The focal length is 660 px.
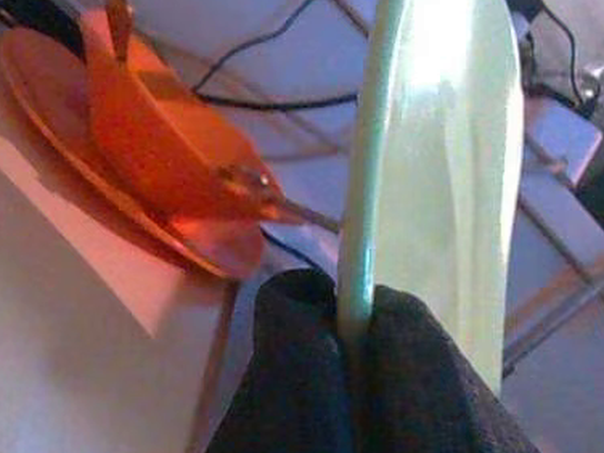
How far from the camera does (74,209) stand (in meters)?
0.333

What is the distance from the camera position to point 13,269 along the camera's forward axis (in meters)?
0.250

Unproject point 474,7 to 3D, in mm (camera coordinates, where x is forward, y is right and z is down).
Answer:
(192, 50, -63)

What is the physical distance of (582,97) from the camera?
1.959 feet

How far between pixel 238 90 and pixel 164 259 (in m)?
0.258

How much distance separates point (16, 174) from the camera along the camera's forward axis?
31.2 cm

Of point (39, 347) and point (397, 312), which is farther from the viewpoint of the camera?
point (39, 347)

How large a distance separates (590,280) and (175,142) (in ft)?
1.450

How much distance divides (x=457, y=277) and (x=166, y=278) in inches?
7.64

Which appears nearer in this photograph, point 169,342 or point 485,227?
point 485,227

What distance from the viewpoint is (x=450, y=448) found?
63 millimetres

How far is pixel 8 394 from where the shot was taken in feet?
0.638

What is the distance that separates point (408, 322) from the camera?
0.263 ft

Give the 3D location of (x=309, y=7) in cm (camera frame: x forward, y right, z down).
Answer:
(57.1, 0.6, -18.8)

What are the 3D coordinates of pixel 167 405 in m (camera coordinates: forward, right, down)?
(0.261, -0.055, 0.074)

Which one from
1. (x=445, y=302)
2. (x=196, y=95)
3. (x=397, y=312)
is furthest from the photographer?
(x=196, y=95)

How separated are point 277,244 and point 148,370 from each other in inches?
13.29

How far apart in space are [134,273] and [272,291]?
0.259 m

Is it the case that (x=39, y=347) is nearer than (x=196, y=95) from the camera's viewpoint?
Yes

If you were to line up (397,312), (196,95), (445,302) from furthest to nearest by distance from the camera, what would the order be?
(196,95)
(445,302)
(397,312)

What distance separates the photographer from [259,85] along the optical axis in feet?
1.937

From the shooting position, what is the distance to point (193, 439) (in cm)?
25.8
